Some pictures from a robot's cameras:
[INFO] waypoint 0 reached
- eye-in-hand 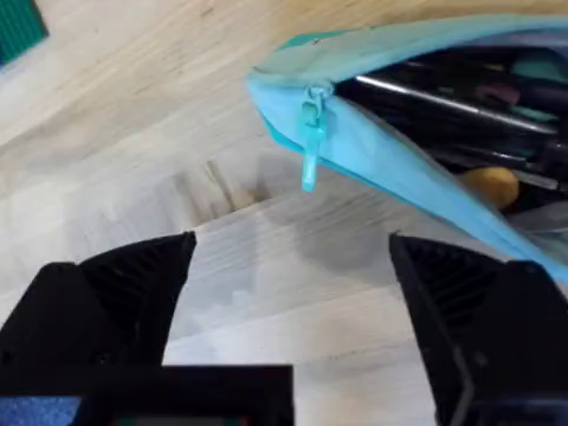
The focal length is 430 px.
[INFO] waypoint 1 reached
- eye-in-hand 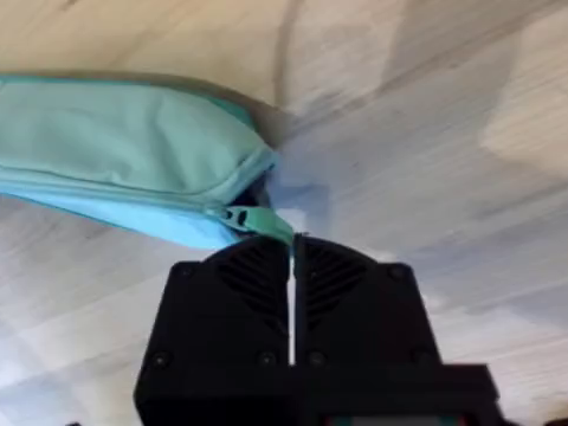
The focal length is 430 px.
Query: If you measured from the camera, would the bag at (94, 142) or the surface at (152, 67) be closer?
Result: the bag at (94, 142)
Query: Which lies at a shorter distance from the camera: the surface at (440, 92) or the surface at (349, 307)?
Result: the surface at (349, 307)
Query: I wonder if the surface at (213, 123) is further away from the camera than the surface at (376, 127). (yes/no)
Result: no
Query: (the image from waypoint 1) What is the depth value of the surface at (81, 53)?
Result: around 0.273 m
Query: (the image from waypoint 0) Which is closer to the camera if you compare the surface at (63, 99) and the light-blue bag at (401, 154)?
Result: the light-blue bag at (401, 154)
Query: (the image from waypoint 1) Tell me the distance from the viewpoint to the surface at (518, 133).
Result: around 0.235 m
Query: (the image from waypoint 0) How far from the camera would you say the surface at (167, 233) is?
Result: around 0.374 m
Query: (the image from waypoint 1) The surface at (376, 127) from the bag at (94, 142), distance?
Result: around 0.150 m
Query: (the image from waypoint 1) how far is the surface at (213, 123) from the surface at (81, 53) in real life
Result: around 0.133 m
